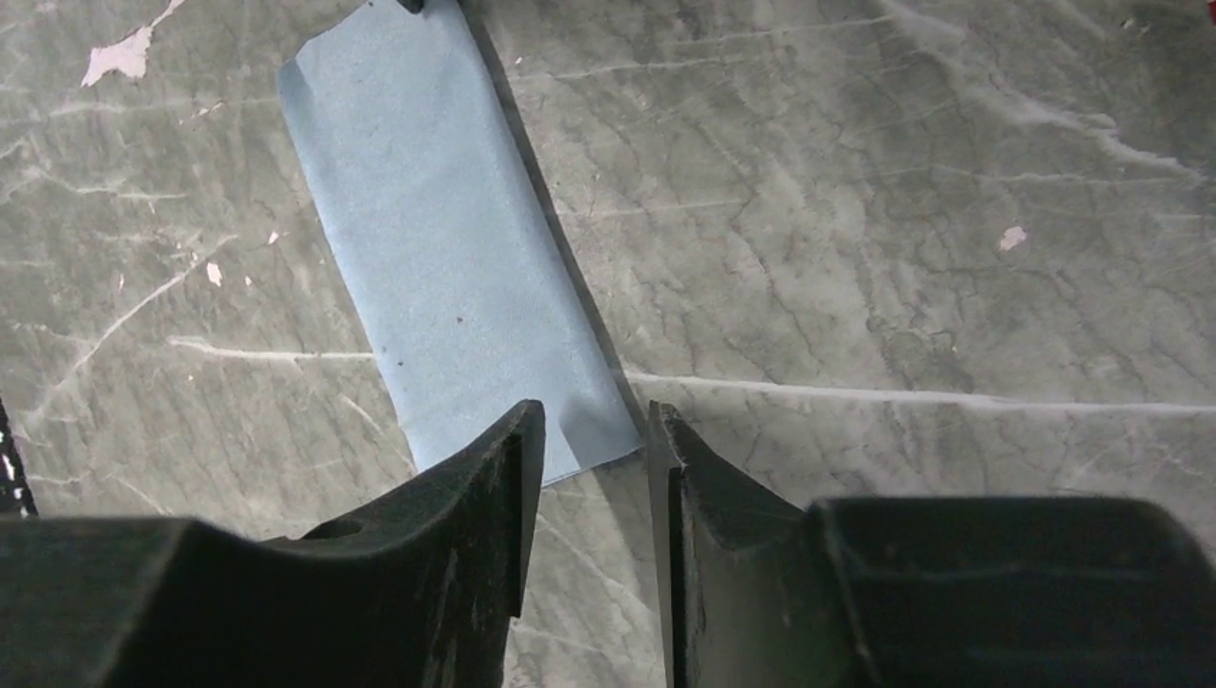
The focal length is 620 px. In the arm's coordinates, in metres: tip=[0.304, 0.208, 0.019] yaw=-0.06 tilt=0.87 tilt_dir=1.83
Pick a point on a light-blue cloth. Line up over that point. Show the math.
Light-blue cloth: pixel (428, 207)
Spot straight below the gripper: (608, 413)
Error right in the picture ≈ -0.052 m
Error up in the picture ≈ 0.054 m
Picture right, in the arm's axes = (cos(yaw), sin(yaw)) = (cos(-0.06), sin(-0.06)) = (0.998, -0.060)
Picture up, in the arm's axes = (-sin(yaw), cos(yaw)) = (0.060, 0.998)
Move = error right × picture right + error up × picture up = -0.052 × (0.998, -0.060) + 0.054 × (0.060, 0.998) = (-0.049, 0.057) m
Target = tip + move = (0.304, 0.208) + (-0.049, 0.057) = (0.255, 0.265) m
Distance to move = √((-0.049)² + 0.057²) = 0.075 m
Lined up before the move (within 0.02 m)? 0.075 ≥ 0.02, so no
